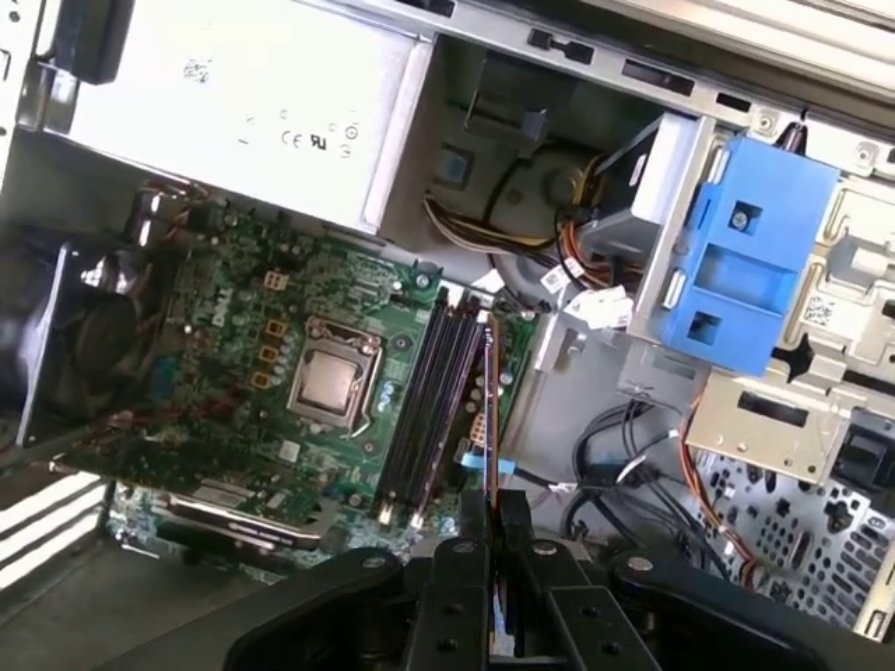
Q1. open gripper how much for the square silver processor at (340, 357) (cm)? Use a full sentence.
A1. In reality, the square silver processor at (340, 357) is 5.0 centimeters wide.

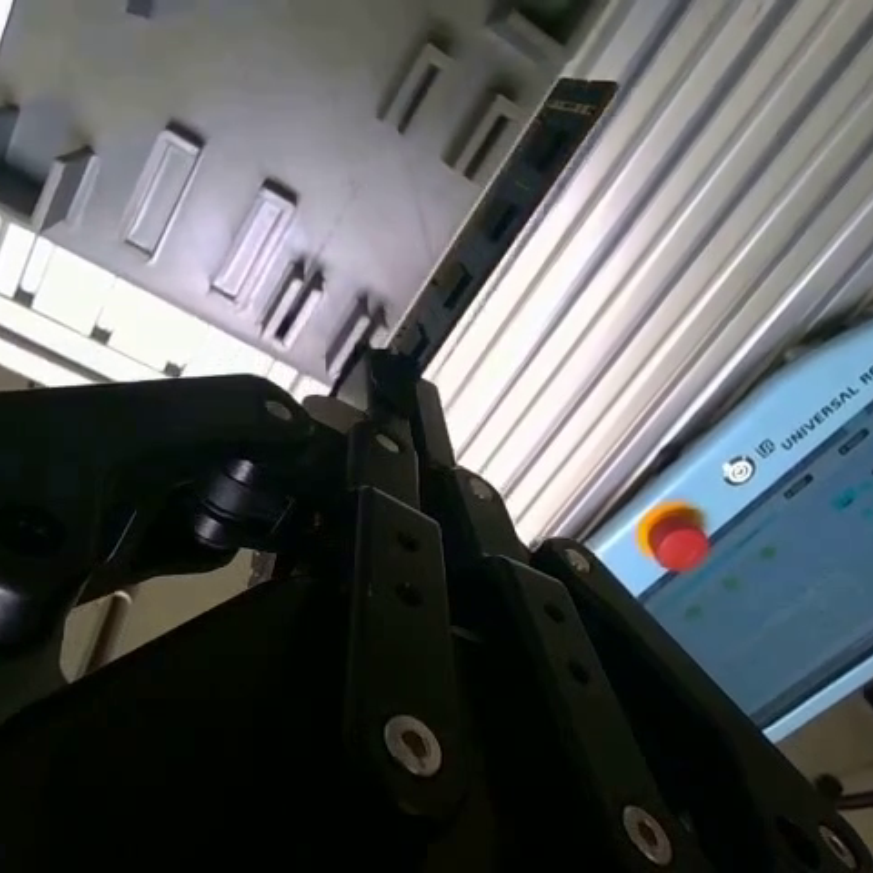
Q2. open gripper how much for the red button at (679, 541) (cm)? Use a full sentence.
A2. In reality, the red button at (679, 541) is 2.8 centimeters wide.

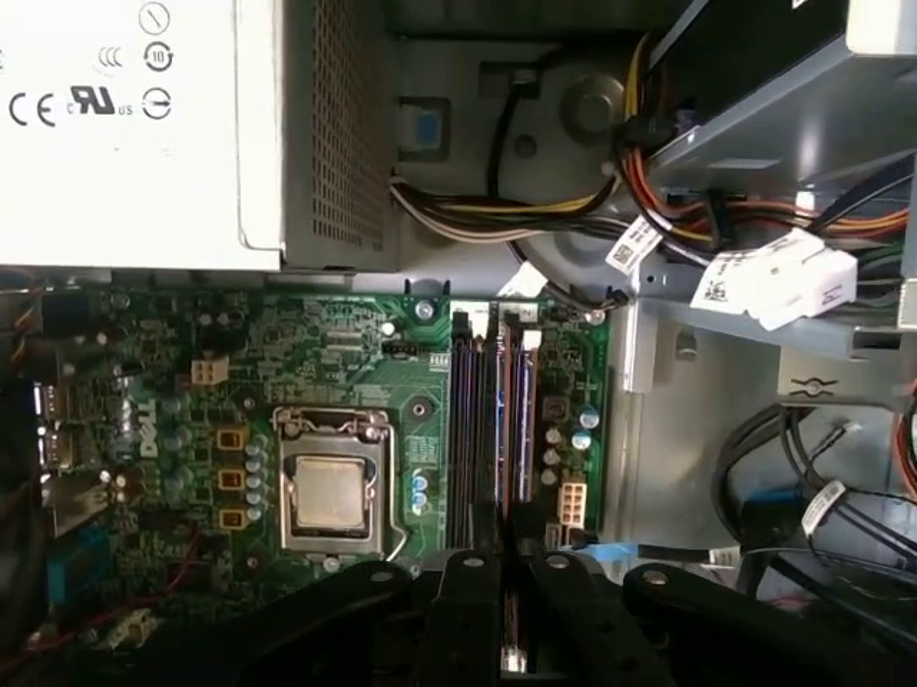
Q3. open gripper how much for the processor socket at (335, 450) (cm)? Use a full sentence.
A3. In reality, the processor socket at (335, 450) is 4.8 centimeters wide.

